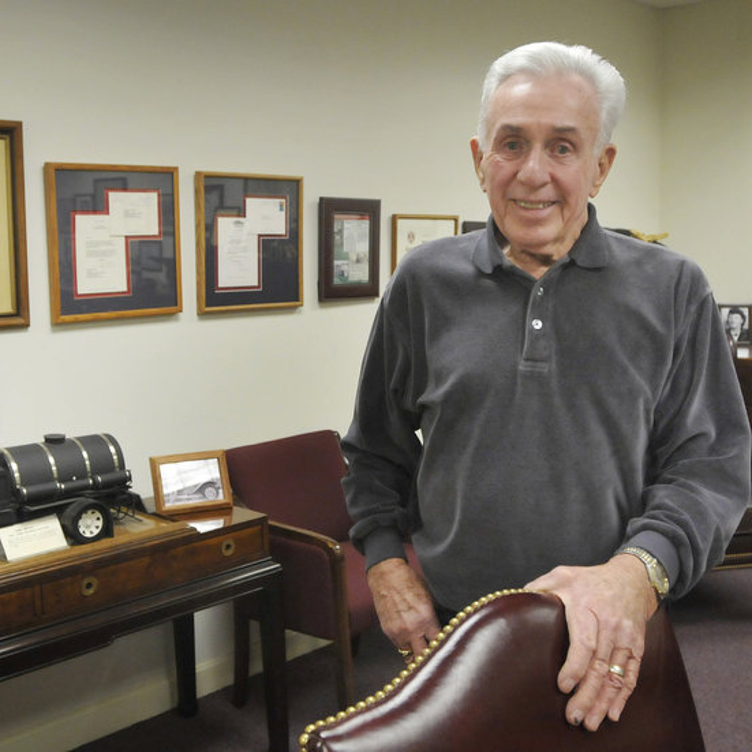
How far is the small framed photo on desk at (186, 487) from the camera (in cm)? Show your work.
Opposite edges: (152, 487), (229, 479)
Real span ≈ 23.8 cm
Apparent span = √((229 − 152)² + (487 − 479)²) = 77 px
Focal length ≈ 930 px
Depth = focal length × real span / apparent span = 930 × 23.8 / 77 = 287.5 cm
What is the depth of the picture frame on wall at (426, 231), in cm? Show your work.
Opposite edges: (390, 231), (459, 231)
Real span ≈ 29.3 cm
Apparent span = 459 − 390 = 69 px
Depth = focal length × real span / apparent span = 930 × 29.3 / 69 = 394.9 cm
